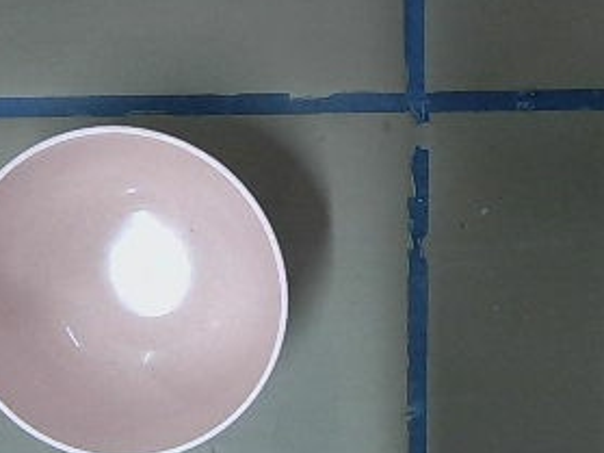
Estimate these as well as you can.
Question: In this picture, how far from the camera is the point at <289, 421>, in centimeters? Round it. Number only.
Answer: 51

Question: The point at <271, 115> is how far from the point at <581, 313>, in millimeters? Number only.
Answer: 183

